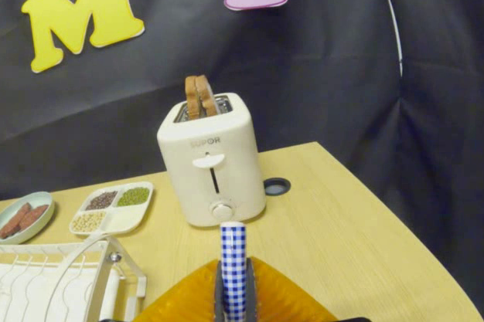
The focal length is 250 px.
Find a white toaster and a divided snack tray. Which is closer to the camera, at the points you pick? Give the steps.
White toaster: pixel (206, 144), depth ≈ 27.9 cm
Divided snack tray: pixel (103, 217), depth ≈ 39.2 cm
Compare the depths: 27.9 < 39.2
Answer: white toaster
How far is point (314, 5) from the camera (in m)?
0.502
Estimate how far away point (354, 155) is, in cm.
71.2
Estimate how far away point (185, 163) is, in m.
0.291
